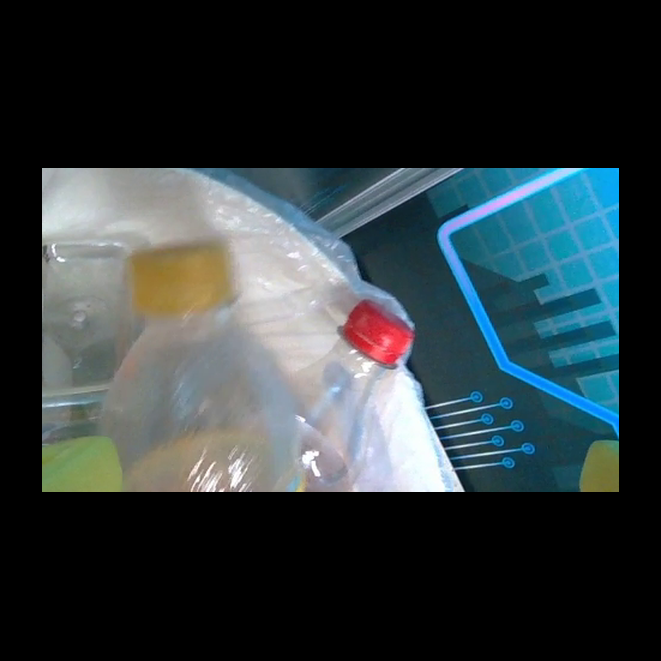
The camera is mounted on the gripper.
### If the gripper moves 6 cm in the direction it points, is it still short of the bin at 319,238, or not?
Yes.

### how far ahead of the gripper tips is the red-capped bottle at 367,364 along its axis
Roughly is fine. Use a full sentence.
Along the tool axis, the red-capped bottle at 367,364 sits beyond the tool tip by 11 cm.

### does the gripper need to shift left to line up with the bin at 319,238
Yes.

